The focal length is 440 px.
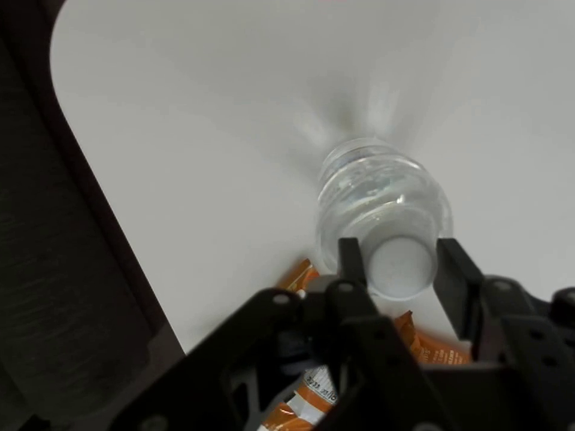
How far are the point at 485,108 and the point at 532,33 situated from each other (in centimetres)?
5.8

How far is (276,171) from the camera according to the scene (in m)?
0.34

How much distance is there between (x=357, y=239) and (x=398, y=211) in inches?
0.85

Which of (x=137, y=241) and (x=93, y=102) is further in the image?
(x=137, y=241)

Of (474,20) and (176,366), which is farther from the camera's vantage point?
(474,20)

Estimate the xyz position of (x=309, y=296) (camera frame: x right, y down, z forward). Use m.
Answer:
(0.007, 0.024, 0.130)

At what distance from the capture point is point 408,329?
35.0 cm

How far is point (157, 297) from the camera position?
38.5 cm

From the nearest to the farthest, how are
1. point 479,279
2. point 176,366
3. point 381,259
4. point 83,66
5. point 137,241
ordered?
point 176,366, point 479,279, point 381,259, point 83,66, point 137,241

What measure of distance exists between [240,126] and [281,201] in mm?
66

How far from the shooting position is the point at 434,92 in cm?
31.6

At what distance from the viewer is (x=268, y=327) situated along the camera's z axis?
0.350 feet

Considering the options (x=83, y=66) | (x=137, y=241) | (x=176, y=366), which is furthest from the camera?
(x=137, y=241)

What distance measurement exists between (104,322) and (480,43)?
76.4 centimetres

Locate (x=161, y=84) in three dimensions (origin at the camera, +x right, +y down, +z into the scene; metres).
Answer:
(-0.094, -0.099, 0.339)

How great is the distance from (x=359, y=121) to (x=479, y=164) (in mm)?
97

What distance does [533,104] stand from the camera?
0.31 m

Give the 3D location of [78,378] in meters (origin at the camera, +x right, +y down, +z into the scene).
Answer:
(-0.361, 0.283, 0.792)

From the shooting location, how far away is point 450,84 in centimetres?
31.3

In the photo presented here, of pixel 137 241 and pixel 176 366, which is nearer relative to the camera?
pixel 176 366

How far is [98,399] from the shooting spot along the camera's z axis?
82.8 cm

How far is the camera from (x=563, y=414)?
6.9cm

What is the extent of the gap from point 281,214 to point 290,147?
5.4cm
